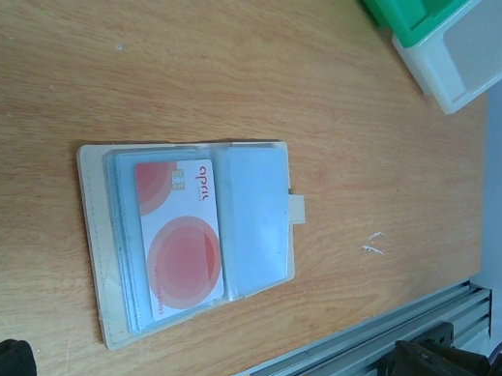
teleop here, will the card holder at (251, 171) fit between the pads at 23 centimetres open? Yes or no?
Yes
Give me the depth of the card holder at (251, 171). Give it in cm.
24.1 centimetres
